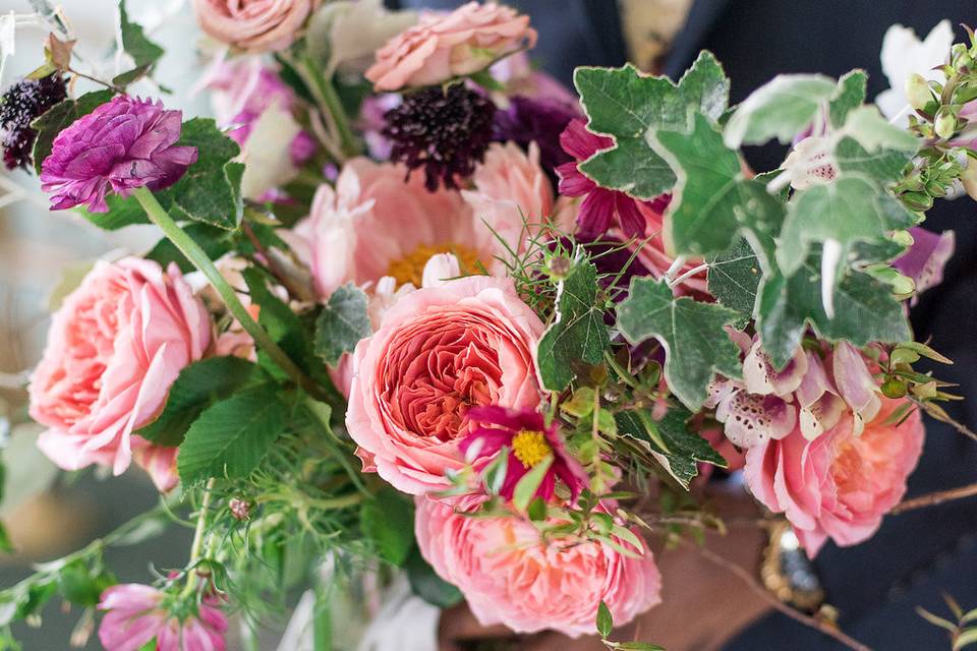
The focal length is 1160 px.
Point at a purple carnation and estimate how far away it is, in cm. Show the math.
Position in the image: (116, 154)
Endpoints: (41, 182), (179, 129)
Size in the image = sqrt((179 - 41)^2 + (182 - 129)^2) = 148 px
Real size: about 4.9 cm
Depth = focal length * real size / size in the image = 1160 * 4.9 / 148 = 38.4 cm
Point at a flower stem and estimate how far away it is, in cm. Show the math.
Position in the image: (224, 291)
Endpoints: (136, 189), (320, 399)
Size in the image = sqrt((320 - 136)^2 + (399 - 189)^2) = 279 px
Real size: about 9.9 cm
Depth = focal length * real size / size in the image = 1160 * 9.9 / 279 = 41.2 cm
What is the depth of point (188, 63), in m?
0.583
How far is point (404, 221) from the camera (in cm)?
51.6
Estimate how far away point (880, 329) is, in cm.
33.5
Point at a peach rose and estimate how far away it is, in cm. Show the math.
Position in the image: (534, 573)
Endpoints: (418, 542), (656, 603)
Size in the image = sqrt((656 - 418)^2 + (603 - 542)^2) = 246 px
Real size: about 9.2 cm
Depth = focal length * real size / size in the image = 1160 * 9.2 / 246 = 43.4 cm
